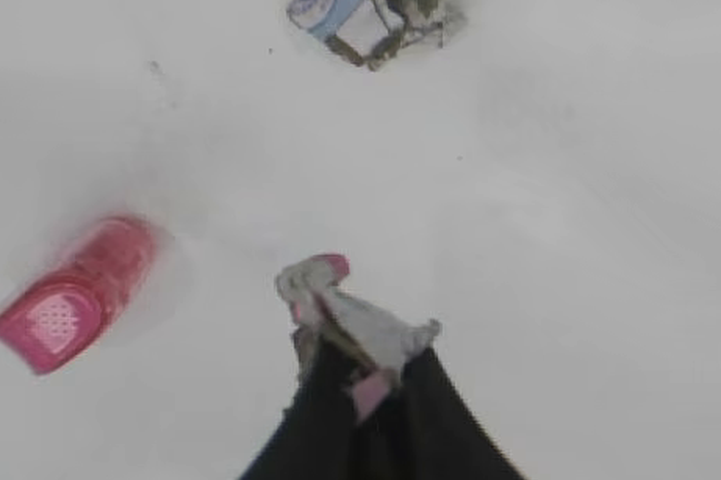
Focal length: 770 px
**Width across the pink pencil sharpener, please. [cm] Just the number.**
1.7

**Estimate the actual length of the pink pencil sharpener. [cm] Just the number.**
4.4

